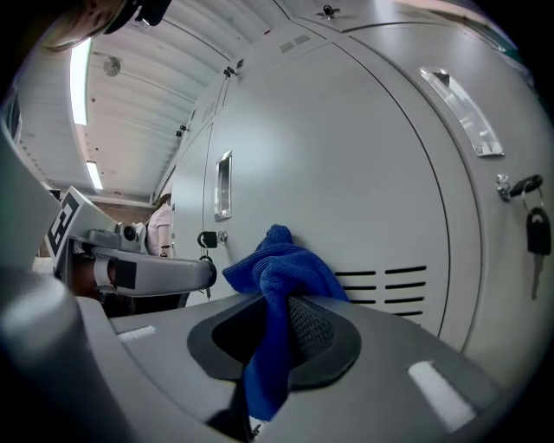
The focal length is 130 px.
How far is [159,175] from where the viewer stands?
7.720ft

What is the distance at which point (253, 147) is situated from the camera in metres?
0.152

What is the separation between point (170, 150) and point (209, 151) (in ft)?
8.791

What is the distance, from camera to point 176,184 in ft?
1.198

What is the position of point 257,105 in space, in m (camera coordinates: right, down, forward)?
(-0.031, -0.182, 0.160)

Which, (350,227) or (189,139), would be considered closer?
(350,227)

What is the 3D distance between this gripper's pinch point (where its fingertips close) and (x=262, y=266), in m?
0.017

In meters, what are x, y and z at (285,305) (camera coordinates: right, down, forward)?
(0.006, 0.065, 0.092)

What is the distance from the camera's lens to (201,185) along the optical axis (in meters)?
0.232

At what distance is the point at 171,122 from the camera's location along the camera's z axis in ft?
4.251

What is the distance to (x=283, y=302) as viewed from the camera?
92 millimetres

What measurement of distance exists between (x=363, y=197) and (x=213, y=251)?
0.650 ft

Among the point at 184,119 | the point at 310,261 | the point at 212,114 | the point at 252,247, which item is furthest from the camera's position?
the point at 184,119

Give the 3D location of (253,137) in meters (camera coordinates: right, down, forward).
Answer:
(-0.032, -0.115, 0.155)

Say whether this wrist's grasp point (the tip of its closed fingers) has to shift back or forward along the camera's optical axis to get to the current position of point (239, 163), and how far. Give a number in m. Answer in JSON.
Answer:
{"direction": "forward", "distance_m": 0.058}

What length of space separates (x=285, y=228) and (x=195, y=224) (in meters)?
0.210

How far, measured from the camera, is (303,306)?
0.251 feet

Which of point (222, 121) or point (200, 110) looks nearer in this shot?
point (222, 121)

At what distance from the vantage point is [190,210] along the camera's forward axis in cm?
25.7

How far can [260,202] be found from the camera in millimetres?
136

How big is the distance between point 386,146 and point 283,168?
90 mm

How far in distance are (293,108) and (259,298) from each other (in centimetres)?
19.2

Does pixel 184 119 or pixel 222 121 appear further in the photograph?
pixel 184 119

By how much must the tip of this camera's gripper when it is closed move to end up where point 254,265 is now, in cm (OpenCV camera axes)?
(-1.4, -1.5, 0.7)

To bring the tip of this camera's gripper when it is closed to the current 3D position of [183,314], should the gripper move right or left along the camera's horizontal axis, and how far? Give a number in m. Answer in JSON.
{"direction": "left", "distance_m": 0.042}

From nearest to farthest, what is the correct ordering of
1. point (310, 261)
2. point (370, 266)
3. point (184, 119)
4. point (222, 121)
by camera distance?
point (370, 266)
point (310, 261)
point (222, 121)
point (184, 119)
